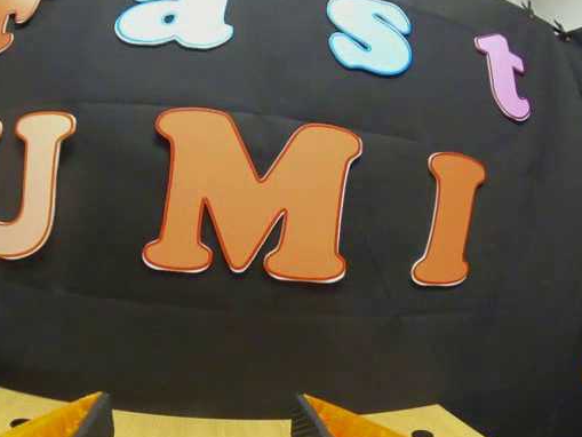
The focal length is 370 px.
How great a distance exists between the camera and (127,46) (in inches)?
22.82

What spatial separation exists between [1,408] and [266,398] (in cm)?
64.1

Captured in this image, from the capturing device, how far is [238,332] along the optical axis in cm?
68.9

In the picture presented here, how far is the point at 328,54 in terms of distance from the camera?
65.5 centimetres

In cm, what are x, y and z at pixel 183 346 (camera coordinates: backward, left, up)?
(-66.8, 20.7, -29.1)

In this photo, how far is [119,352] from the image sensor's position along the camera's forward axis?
0.638m

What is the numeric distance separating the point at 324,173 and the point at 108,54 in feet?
1.592

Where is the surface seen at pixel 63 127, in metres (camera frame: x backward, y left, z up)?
(-0.556, 0.403, 0.200)

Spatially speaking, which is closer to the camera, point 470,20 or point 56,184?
point 56,184

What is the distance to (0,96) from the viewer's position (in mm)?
522

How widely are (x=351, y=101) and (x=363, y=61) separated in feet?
0.345

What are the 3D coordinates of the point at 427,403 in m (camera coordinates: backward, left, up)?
(-0.784, -0.379, -0.512)

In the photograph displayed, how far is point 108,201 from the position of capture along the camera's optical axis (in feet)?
1.977

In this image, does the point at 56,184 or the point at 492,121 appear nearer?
the point at 56,184

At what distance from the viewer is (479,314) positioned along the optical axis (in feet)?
2.577

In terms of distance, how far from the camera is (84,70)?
56.4 centimetres

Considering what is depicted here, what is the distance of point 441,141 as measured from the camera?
71.9 centimetres

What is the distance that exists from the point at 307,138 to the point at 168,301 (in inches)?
17.02

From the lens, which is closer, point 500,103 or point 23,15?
point 23,15

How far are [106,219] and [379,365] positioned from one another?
0.668 m

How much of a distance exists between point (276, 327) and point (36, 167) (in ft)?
1.931
